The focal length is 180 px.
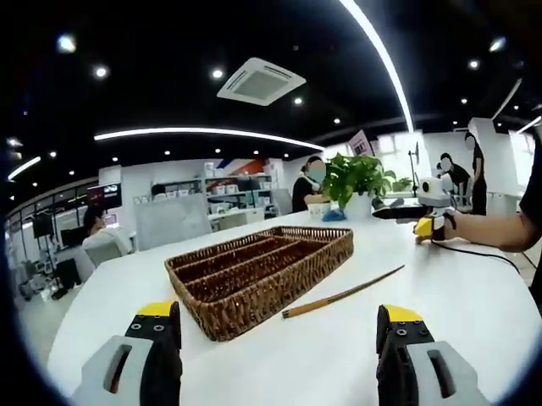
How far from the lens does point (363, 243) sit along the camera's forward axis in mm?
429

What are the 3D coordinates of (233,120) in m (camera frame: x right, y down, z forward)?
(-0.932, -1.966, 3.137)

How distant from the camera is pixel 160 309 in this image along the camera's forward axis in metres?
0.081

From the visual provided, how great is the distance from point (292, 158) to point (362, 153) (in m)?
3.905

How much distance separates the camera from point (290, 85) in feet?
6.698

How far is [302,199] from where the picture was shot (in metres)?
1.732

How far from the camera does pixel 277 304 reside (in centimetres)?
20.6

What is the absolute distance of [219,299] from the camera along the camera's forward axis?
232 mm

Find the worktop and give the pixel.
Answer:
[474,296]

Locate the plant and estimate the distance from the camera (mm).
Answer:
(356, 174), 681 mm

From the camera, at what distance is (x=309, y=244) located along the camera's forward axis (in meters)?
0.352

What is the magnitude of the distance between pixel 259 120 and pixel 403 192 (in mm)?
3341

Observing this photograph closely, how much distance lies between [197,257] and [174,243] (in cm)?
59.4

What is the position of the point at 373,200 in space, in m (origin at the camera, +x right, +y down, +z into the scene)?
(0.457, -0.089, 0.783)

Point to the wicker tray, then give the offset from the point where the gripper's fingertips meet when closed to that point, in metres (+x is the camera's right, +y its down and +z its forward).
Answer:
(258, 271), offset (-0.033, 0.038, 0.168)

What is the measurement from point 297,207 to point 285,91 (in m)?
1.861

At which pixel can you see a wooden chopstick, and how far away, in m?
(343, 293), 0.215 m

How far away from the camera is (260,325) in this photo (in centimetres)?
18.1

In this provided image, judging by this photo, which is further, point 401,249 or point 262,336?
point 401,249

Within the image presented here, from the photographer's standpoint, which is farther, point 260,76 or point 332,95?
point 332,95

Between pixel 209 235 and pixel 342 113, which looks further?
pixel 342 113
